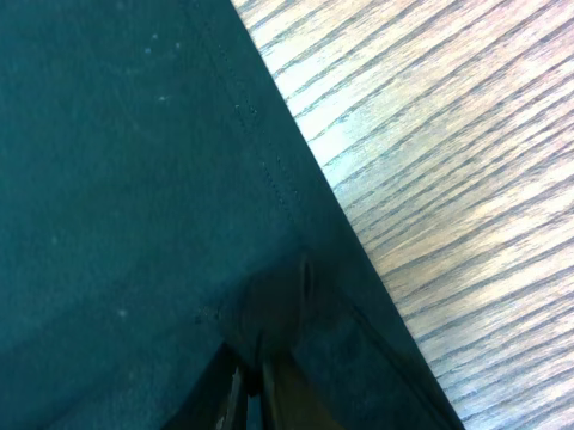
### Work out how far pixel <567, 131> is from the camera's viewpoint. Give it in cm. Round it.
Roughly 15 centimetres.

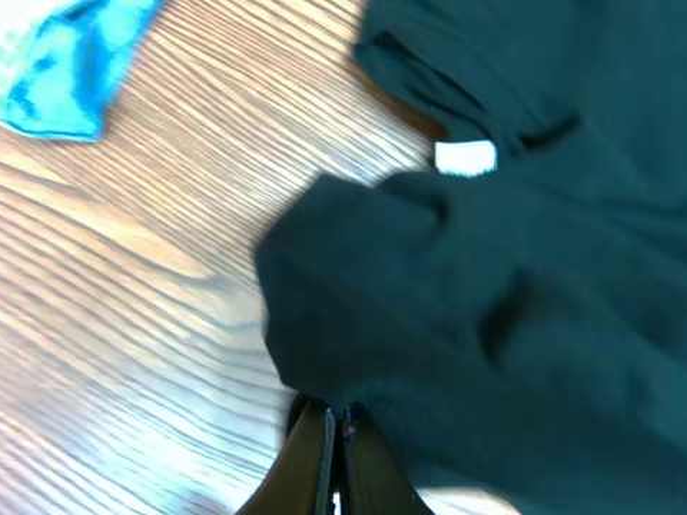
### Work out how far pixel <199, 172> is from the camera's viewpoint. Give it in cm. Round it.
Roughly 24 centimetres.

